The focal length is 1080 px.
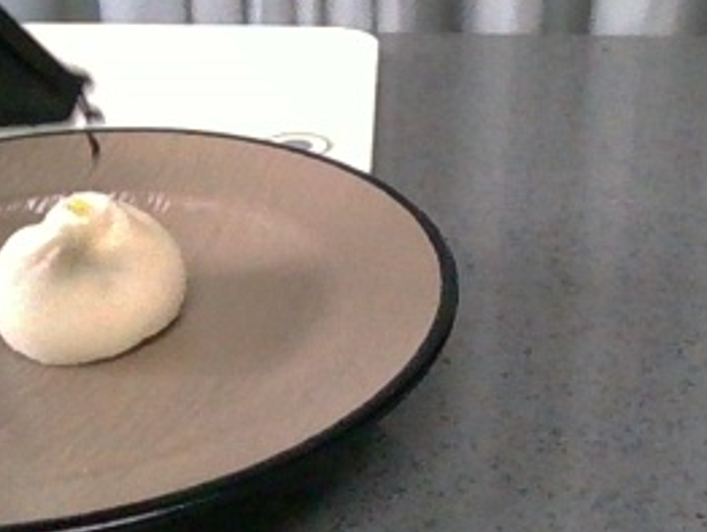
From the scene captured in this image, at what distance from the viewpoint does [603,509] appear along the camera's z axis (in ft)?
0.929

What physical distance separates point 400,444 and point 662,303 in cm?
13.2

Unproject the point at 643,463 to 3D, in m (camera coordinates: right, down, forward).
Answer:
(0.083, 0.056, 0.302)

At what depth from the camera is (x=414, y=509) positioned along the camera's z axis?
0.283m

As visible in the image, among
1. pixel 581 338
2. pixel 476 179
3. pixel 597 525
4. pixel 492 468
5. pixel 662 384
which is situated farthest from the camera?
pixel 476 179

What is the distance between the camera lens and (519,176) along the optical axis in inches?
19.76

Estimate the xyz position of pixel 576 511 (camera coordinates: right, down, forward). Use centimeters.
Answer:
(5.9, 6.6, 28.2)

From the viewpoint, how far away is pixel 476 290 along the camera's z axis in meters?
0.398

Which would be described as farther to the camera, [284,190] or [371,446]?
[284,190]

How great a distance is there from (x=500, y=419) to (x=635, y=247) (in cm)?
14.1

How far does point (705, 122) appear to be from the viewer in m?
0.570

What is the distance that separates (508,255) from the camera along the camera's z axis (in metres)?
0.425

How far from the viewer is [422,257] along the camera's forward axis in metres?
0.312

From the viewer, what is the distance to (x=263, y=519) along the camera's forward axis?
0.279m

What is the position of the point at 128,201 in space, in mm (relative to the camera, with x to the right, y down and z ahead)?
(-78, -22, 377)

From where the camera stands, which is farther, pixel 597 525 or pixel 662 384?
pixel 662 384

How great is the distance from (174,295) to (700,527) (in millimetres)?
158

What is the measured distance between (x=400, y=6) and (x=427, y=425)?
0.466 m

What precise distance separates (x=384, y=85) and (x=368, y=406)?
40.6cm

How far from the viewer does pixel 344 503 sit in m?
0.285

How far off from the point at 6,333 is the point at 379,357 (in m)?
0.111

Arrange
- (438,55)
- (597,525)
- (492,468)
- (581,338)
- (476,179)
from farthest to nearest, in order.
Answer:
(438,55) > (476,179) > (581,338) > (492,468) > (597,525)

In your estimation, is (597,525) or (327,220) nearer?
(597,525)
